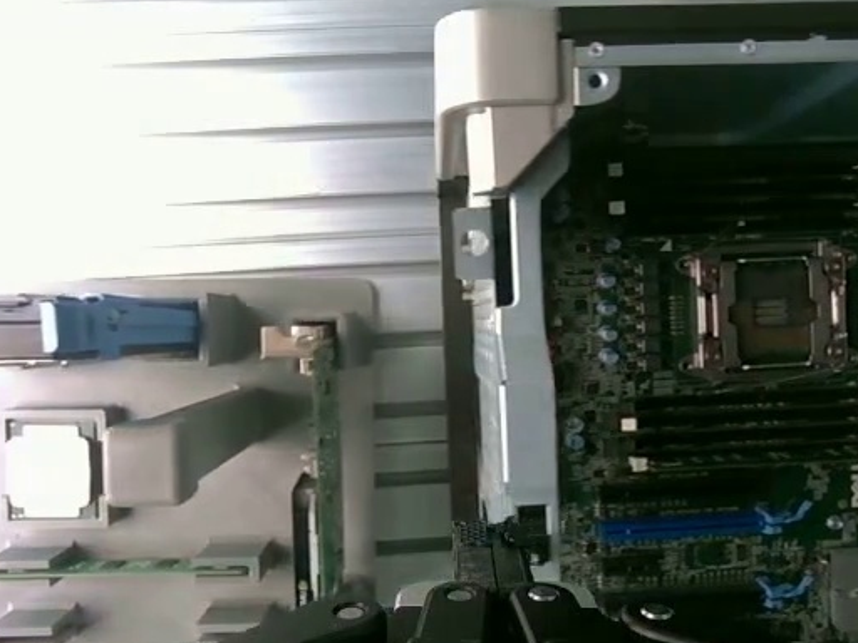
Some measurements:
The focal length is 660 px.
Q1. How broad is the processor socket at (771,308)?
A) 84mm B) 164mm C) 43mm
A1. A

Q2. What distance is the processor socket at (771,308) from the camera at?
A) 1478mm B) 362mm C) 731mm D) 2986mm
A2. B

